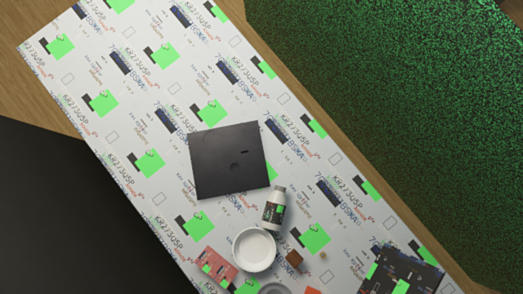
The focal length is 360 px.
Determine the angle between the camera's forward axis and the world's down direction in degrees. 8 deg
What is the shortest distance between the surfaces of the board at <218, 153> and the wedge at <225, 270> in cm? 12 cm
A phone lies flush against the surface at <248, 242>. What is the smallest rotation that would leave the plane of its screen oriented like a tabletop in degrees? 0 deg
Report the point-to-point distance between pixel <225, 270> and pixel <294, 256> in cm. 18 cm
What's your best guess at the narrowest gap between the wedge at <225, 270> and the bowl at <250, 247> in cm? 2 cm
